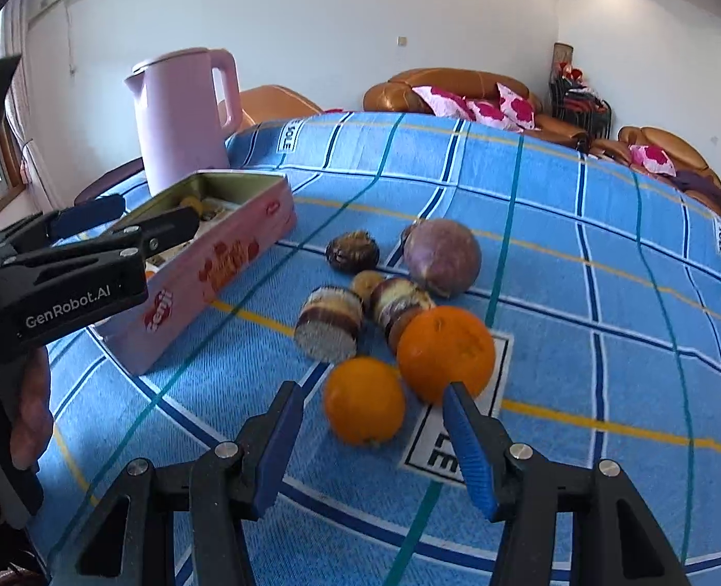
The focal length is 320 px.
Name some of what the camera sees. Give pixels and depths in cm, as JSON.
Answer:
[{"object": "big orange", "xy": [445, 350], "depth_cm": 12.8}, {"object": "small orange", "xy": [364, 399], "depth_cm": 12.1}, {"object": "tabletop", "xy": [547, 199], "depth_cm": 28.7}]

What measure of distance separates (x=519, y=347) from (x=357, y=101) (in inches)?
100.44

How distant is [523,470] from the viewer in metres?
0.062

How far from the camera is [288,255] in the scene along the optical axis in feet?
0.806

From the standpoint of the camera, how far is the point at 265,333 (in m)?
0.185

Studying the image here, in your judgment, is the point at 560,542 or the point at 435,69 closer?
the point at 560,542

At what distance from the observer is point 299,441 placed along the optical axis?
133 millimetres

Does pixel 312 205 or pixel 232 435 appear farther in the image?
pixel 312 205

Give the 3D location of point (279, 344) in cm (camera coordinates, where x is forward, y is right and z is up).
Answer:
(17.8, -4.7, -2.9)

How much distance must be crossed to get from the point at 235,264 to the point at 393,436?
0.166 metres

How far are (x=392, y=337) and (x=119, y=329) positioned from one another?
157mm

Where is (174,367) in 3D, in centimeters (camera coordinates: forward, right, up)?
(16.9, -11.6, -4.5)

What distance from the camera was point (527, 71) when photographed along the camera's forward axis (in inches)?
102.36

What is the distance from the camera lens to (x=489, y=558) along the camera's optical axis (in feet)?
0.279

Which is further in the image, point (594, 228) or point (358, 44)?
point (358, 44)

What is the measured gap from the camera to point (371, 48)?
1946 millimetres

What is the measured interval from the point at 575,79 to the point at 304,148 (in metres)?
3.896

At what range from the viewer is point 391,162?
0.351m
